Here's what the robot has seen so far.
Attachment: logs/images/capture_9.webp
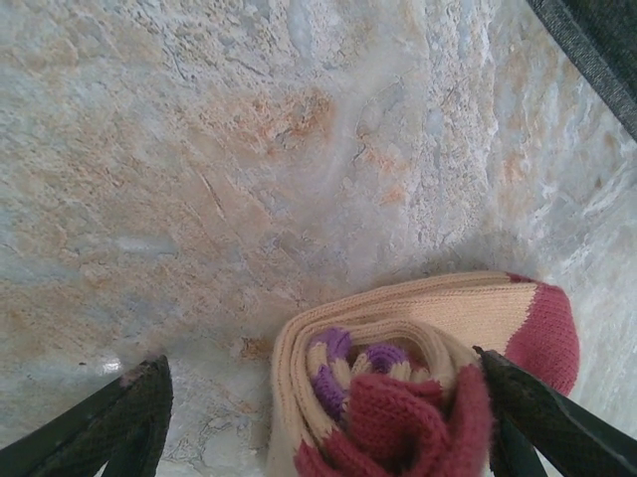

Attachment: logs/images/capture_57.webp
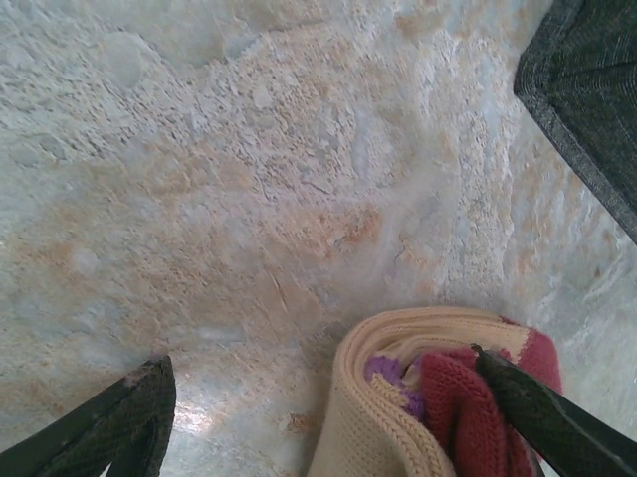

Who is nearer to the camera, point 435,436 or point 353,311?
point 435,436
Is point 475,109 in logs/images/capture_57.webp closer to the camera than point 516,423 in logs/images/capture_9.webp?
no
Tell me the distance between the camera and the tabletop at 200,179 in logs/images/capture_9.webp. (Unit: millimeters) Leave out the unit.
90
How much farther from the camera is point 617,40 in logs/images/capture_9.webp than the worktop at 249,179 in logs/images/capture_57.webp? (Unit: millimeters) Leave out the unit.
23
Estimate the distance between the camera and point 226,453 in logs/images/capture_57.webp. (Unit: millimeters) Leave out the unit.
110
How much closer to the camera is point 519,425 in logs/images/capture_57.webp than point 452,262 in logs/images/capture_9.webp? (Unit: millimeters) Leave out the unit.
61
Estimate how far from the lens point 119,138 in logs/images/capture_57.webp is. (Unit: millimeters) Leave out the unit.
83
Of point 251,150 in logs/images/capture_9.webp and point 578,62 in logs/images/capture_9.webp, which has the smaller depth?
point 251,150 in logs/images/capture_9.webp
